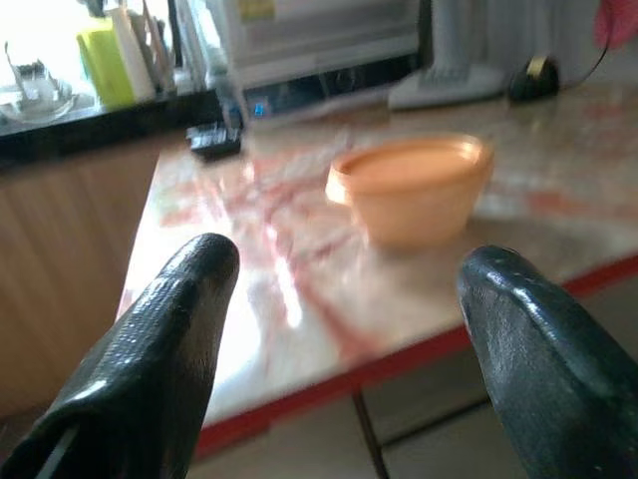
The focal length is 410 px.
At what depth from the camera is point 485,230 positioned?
30.3 cm

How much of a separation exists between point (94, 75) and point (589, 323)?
4.016 ft

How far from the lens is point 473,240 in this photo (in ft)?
0.96

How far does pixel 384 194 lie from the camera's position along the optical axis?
10.98 inches

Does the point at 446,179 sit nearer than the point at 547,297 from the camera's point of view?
No

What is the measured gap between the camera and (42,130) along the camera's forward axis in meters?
0.95

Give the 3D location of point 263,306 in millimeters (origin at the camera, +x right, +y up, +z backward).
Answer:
(-38, -44, -266)

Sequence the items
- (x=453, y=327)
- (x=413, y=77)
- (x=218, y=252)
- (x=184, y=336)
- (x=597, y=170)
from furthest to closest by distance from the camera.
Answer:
(x=413, y=77) → (x=597, y=170) → (x=453, y=327) → (x=218, y=252) → (x=184, y=336)

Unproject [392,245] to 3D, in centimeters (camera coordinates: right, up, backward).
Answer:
(5.3, -0.6, -30.9)

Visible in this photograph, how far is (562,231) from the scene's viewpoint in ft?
0.93

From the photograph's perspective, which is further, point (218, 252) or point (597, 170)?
point (597, 170)

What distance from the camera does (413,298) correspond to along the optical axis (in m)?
0.25

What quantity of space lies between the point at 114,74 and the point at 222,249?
1143 mm

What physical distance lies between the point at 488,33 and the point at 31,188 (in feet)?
3.84

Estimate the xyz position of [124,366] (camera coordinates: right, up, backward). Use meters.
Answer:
(-0.028, -0.018, -0.057)

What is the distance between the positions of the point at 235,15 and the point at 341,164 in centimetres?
74.9

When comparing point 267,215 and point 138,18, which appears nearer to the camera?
point 267,215

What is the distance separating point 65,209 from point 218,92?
49.1 cm

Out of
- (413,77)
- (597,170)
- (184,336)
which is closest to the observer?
(184,336)

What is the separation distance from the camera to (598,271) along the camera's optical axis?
0.25 m

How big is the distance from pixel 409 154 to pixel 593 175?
0.552 ft

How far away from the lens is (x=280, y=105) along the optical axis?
1007mm

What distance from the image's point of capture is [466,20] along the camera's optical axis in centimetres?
82.3
